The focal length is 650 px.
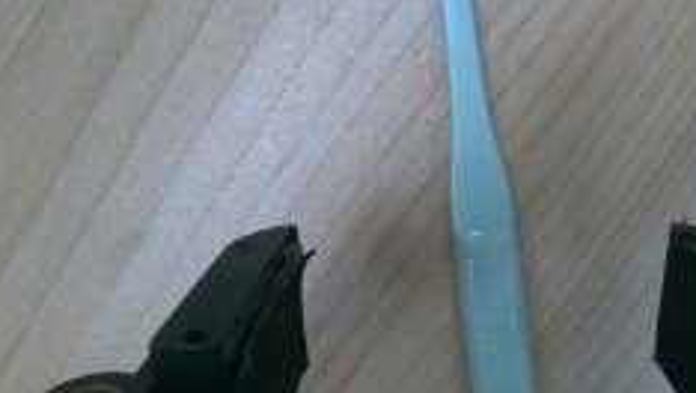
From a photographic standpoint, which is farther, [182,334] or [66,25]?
[66,25]

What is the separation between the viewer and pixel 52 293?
146 millimetres

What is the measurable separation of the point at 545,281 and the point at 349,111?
0.171 ft

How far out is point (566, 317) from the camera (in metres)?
0.128

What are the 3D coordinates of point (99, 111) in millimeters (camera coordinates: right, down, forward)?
(-50, -17, 138)

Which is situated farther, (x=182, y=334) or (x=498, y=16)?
(x=498, y=16)

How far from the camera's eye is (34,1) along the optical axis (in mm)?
136

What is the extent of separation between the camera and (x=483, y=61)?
0.123m

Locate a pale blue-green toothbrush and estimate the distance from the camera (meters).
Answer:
(468, 102), 0.123 meters

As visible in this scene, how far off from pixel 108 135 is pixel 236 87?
29 mm

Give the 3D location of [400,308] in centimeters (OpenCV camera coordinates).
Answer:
(1.1, 2.3, 13.4)

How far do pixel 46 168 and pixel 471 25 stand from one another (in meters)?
0.092

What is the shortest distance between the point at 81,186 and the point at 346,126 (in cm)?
5.7

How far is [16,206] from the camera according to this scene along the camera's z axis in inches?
5.67

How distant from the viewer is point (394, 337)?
135mm

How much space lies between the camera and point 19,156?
0.142 meters

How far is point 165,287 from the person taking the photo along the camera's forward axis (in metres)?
0.142

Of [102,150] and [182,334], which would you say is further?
[102,150]
